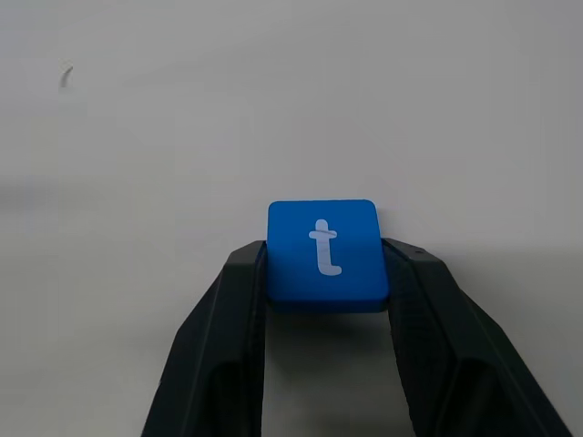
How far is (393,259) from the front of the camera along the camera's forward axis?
0.09m

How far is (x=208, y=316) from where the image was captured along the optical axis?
67 millimetres

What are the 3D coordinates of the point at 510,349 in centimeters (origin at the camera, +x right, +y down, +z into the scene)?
(3.9, 2.3, 6.2)

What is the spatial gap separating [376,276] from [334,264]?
0.01m

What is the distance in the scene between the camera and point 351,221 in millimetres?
100

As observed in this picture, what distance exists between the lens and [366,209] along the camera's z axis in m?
0.10

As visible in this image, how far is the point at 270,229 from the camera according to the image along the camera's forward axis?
0.329 ft

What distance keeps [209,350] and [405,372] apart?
4.2cm

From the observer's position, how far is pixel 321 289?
89 millimetres

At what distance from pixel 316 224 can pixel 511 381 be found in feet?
0.18

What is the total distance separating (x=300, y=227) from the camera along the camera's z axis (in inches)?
3.92

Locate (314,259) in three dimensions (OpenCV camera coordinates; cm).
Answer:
(0.7, 1.1, 9.4)

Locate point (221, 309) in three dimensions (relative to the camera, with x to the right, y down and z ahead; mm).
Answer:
(-12, 17, 66)

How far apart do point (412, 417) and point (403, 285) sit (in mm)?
27

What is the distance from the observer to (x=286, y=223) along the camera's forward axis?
0.330 feet

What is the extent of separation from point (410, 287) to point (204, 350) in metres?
0.04

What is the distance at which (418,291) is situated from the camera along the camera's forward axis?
0.07 metres
